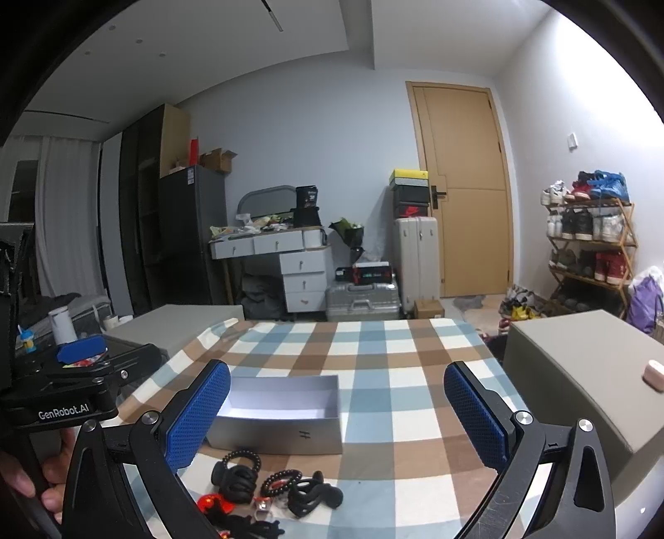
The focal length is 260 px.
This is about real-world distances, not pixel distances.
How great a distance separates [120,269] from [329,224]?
8.109ft

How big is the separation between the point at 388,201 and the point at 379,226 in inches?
9.54

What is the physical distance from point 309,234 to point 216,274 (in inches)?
36.94

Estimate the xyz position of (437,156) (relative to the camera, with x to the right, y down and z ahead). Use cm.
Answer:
(90.0, -120.1, 198.1)

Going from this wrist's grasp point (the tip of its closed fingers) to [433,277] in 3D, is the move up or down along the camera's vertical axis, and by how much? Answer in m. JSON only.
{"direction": "up", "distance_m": 0.108}

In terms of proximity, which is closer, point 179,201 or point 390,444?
point 390,444

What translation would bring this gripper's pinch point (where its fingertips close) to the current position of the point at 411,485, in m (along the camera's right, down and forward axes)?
(0.078, 0.177, 0.078)

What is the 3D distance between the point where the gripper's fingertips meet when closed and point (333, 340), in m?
0.50

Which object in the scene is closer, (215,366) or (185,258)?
(215,366)

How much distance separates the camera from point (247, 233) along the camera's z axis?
190.2 cm

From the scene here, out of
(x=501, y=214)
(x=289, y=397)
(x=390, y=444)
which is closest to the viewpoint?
(x=390, y=444)

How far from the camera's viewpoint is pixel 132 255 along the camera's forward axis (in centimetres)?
211.1

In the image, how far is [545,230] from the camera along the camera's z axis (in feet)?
5.11

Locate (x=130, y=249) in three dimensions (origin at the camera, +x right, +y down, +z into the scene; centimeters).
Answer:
(-229.0, -42.1, 209.7)

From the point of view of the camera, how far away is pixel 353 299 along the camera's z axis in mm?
1631

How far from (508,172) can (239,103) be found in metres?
2.81

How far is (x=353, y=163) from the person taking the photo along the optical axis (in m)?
2.09

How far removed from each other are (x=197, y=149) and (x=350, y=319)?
220.3 centimetres

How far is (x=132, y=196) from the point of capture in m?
1.96

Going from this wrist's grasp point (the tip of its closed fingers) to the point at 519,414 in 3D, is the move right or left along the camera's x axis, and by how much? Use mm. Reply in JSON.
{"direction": "right", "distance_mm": 60}

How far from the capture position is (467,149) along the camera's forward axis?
191.7 centimetres

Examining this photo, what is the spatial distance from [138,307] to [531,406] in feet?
10.72

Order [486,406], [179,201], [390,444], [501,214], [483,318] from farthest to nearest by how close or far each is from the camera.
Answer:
1. [501,214]
2. [179,201]
3. [483,318]
4. [390,444]
5. [486,406]

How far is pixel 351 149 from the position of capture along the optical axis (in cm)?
206.3

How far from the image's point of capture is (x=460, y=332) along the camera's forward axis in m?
0.57

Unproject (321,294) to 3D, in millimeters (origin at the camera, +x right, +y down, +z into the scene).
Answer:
(-132, 46, 1923)

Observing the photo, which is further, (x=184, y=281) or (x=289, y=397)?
(x=184, y=281)
